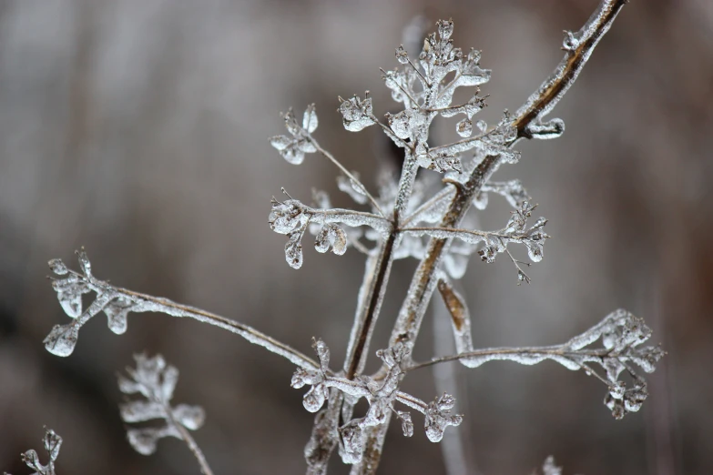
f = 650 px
spatial distance the thin stalk at (190, 314) to the frosted plant cluster at (156, 404): 2 in
Euclidean distance the twig at (347, 175) to the ice-covered branch at (134, 303): 2 in
the twig at (347, 175) distance from lens: 6 in
the frosted plant cluster at (156, 404) camera range: 7 in
viewer distance to the ice-covered branch at (134, 303): 6 in
depth reading for pixel (576, 349): 6 in
the thin stalk at (190, 314) depth estimate: 6 in
distance between pixel (122, 303) and pixel (576, 349): 4 in
